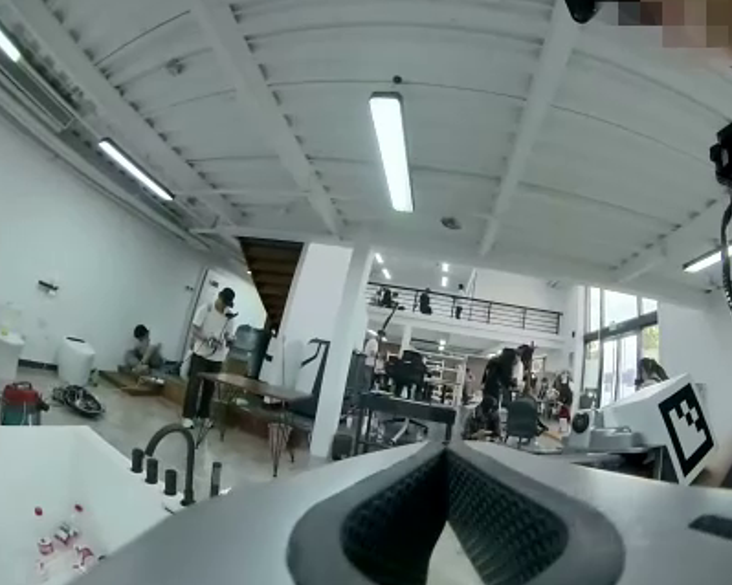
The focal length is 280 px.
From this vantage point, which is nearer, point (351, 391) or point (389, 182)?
point (389, 182)

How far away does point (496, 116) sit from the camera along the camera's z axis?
63.26 inches

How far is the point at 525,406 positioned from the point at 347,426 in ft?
7.525

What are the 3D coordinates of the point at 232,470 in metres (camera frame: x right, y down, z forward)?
(-1.296, 1.562, 2.249)

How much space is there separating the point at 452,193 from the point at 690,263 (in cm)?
263.9

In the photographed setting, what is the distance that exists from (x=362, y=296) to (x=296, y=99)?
7.704ft

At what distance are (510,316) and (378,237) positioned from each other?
2911mm

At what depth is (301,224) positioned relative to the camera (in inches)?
159.31

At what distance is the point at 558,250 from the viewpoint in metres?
2.885

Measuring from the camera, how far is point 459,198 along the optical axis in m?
2.654

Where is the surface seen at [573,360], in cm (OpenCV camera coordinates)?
(376.5, 126.5, 405.2)

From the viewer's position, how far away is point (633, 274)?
2353 mm

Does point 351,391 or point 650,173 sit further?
point 351,391

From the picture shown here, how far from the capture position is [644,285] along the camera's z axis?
102.46 inches

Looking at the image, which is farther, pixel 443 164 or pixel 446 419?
pixel 446 419

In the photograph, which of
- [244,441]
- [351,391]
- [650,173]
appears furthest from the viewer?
[351,391]

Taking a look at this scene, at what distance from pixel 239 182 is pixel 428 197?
2418 mm

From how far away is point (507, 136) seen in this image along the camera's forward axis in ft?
5.661

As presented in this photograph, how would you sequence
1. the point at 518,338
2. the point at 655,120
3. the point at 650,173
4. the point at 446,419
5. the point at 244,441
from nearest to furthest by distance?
the point at 655,120, the point at 650,173, the point at 446,419, the point at 244,441, the point at 518,338

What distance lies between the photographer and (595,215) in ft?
6.761

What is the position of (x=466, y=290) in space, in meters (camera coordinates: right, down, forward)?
(1.875, -0.047, 4.940)

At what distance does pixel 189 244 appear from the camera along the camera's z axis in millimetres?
5362

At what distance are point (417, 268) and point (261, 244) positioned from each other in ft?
9.133
